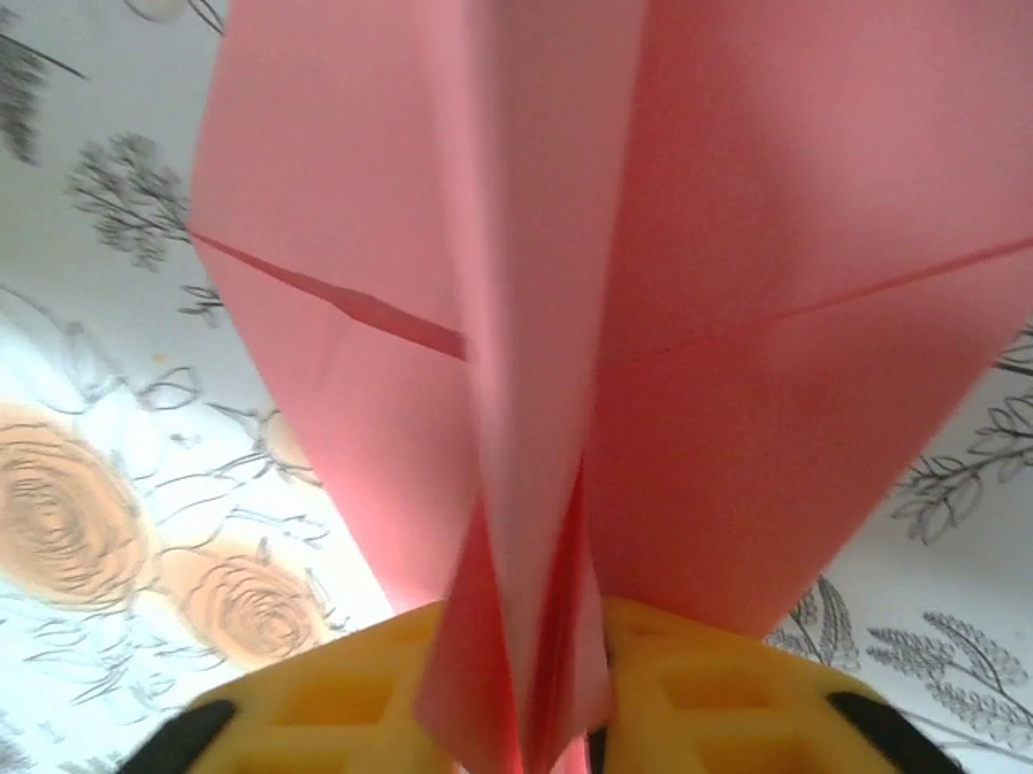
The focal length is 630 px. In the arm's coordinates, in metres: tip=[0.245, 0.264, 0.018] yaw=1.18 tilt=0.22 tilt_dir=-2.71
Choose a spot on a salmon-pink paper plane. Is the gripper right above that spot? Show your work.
Salmon-pink paper plane: pixel (710, 291)
Going straight down, the gripper lands at: (529, 626)
Error right in the picture ~ 0.024 m
Error up in the picture ~ 0.049 m
Picture right, in the arm's axes = (cos(yaw), sin(yaw)) = (cos(1.18), sin(1.18)) = (0.381, 0.925)
Picture up, in the arm's axes = (-sin(yaw), cos(yaw)) = (-0.925, 0.381)
Move = error right * picture right + error up * picture up = 0.024 * (0.381, 0.925) + 0.049 * (-0.925, 0.381) = (-0.036, 0.041) m
Target = tip + move = (0.245, 0.264) + (-0.036, 0.041) = (0.209, 0.305) m
Distance to move = sqrt((-0.036)**2 + 0.041**2) = 0.055 m
Lined up (within 0.02 m)? 0.055 >= 0.02, so no
